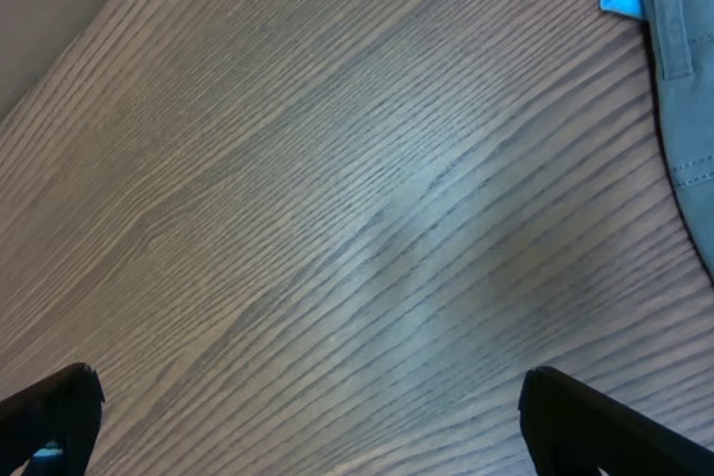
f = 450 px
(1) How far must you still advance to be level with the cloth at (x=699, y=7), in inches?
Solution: Still 6.4 inches.
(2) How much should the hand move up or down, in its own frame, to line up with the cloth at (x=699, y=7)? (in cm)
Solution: The gripper should go 7.7 centimeters up.
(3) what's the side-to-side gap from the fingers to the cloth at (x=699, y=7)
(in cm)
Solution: About 18.1 centimeters right.
